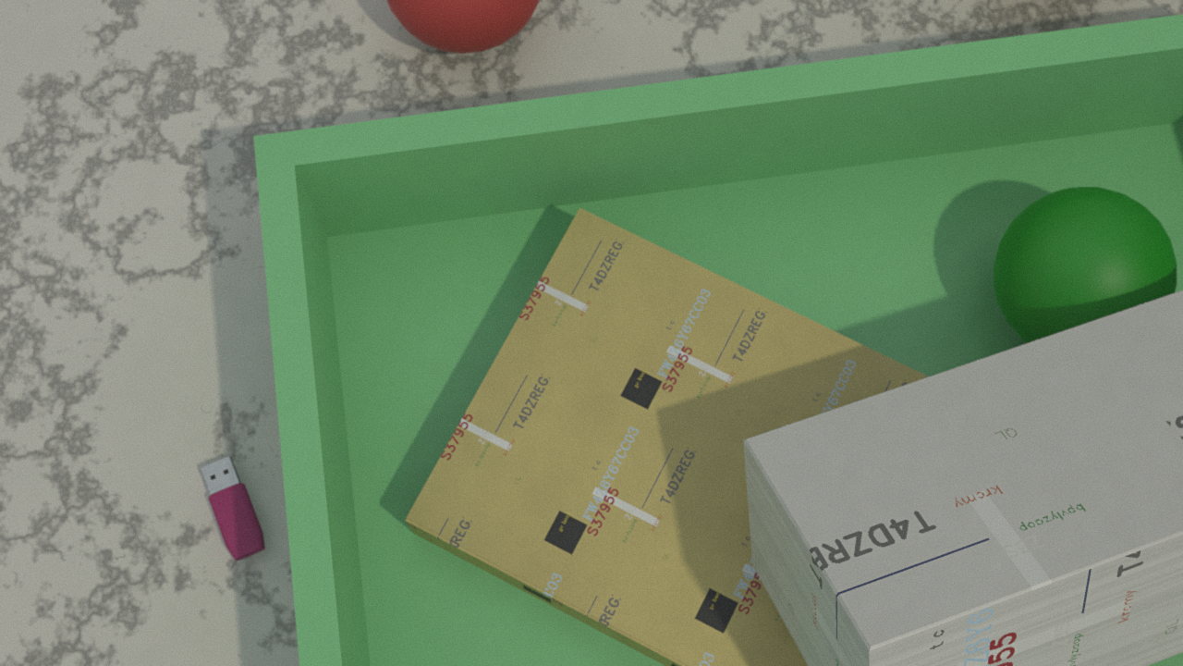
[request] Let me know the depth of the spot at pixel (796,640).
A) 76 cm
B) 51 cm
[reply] B) 51 cm
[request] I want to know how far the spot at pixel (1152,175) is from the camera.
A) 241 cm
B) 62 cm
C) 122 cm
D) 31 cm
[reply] B) 62 cm
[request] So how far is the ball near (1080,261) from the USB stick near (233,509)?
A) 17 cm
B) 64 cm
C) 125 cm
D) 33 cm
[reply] D) 33 cm
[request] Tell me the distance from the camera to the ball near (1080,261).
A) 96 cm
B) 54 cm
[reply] B) 54 cm
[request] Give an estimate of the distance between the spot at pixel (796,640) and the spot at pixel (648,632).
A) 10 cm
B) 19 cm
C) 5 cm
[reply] C) 5 cm
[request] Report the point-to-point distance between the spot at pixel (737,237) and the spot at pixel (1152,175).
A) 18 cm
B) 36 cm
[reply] A) 18 cm
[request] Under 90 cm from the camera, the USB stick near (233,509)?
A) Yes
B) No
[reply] A) Yes
